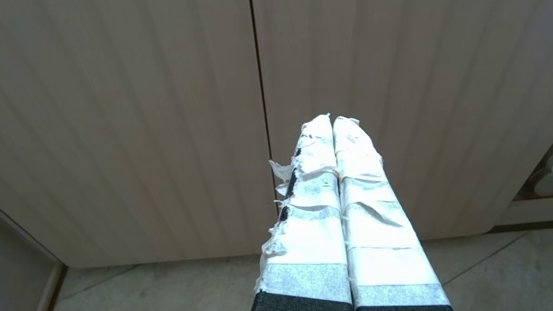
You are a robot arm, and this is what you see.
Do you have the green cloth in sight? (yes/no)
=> no
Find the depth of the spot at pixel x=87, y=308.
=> Around 75.6 centimeters.
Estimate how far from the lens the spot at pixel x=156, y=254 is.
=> I'd say 72.3 centimeters.
